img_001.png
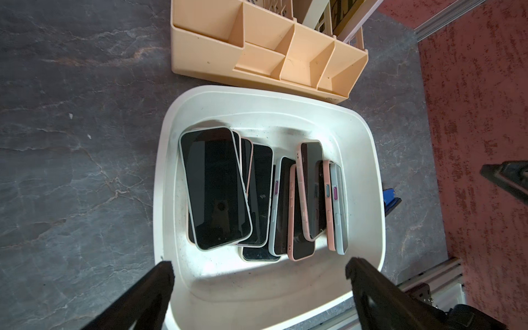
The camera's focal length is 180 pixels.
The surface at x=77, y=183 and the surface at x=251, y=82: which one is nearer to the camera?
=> the surface at x=77, y=183
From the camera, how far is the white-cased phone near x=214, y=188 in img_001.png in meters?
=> 0.250 metres
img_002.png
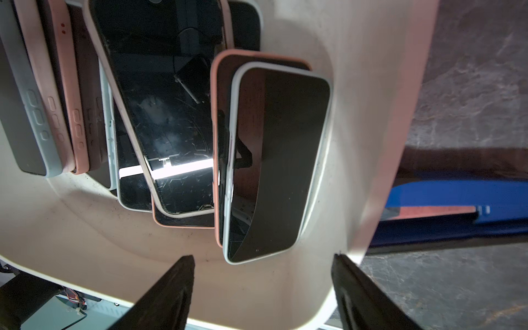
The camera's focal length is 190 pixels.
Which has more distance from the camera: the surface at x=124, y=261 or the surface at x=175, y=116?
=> the surface at x=124, y=261
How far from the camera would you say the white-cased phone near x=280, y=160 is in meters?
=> 0.150 metres
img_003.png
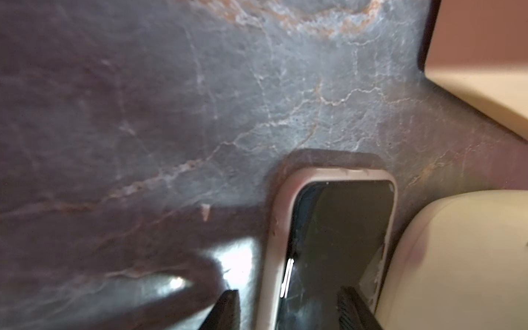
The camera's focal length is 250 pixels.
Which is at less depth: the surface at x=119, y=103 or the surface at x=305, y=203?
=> the surface at x=119, y=103
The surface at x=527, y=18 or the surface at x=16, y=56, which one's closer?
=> the surface at x=16, y=56
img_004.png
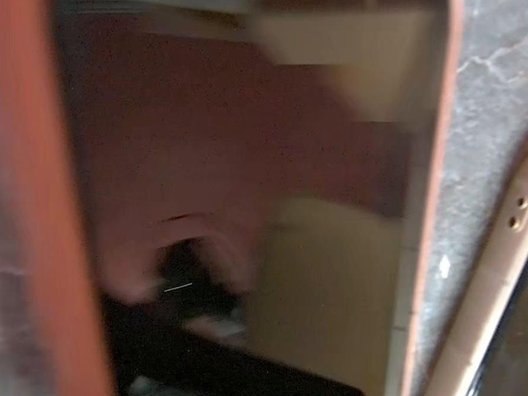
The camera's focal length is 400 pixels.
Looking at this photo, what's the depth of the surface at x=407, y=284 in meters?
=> 0.099 metres
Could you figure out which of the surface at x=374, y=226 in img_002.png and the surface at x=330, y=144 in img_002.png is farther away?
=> the surface at x=330, y=144 in img_002.png
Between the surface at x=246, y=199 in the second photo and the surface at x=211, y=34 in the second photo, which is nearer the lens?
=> the surface at x=211, y=34 in the second photo
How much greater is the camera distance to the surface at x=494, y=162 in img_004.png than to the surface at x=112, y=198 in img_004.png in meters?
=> 0.023 metres
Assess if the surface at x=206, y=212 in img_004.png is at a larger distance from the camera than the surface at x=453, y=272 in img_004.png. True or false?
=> false
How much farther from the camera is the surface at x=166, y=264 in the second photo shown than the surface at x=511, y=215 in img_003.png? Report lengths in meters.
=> 0.082 metres
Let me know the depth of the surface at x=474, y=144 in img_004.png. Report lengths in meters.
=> 0.093 metres
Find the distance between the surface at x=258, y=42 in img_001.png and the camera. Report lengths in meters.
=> 0.300 metres
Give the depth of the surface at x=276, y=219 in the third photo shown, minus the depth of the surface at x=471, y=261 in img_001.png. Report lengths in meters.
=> -0.461 metres
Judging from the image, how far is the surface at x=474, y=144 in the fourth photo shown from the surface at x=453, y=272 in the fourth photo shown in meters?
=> 0.032 metres
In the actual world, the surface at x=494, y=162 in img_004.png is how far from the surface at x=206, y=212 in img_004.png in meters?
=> 0.071 metres
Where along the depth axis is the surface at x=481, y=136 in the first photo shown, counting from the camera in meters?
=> 0.543 metres
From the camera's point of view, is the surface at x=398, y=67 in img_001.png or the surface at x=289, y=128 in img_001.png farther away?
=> the surface at x=398, y=67 in img_001.png
